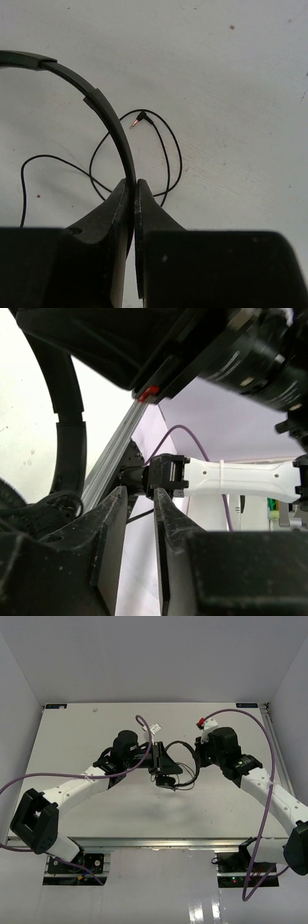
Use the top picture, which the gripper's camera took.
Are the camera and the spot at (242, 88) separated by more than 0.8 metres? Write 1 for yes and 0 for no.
0
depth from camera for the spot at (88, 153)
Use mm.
330
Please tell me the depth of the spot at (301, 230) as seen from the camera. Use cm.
30
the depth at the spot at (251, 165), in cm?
32
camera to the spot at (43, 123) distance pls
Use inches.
13
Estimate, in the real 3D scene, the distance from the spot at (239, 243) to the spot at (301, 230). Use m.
0.33
